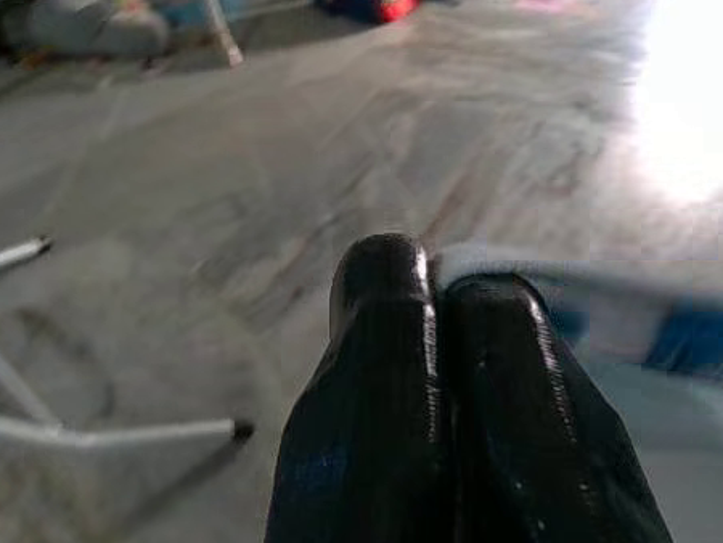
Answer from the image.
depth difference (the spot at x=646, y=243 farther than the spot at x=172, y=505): 308 mm.
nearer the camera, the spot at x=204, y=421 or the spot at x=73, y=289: The spot at x=204, y=421.
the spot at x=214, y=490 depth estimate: 870 mm.
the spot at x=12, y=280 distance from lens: 1114 mm.
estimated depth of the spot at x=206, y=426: 882 mm.
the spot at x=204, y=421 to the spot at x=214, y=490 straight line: 99 mm.
